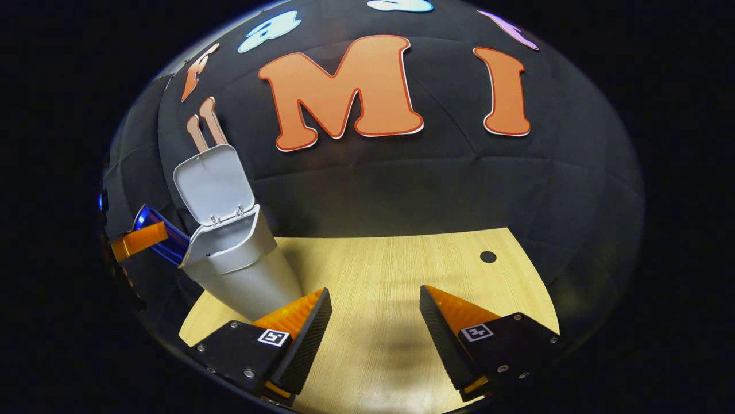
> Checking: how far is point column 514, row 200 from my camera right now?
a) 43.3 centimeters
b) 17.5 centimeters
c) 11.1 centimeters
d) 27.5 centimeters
a
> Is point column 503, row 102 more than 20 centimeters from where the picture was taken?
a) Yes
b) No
a
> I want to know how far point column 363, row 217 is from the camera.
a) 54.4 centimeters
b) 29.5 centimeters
a
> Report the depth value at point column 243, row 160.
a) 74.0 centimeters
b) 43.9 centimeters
b
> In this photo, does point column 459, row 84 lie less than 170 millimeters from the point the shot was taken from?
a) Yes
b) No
b
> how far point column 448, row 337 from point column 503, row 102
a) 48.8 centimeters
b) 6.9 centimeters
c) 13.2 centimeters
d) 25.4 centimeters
a
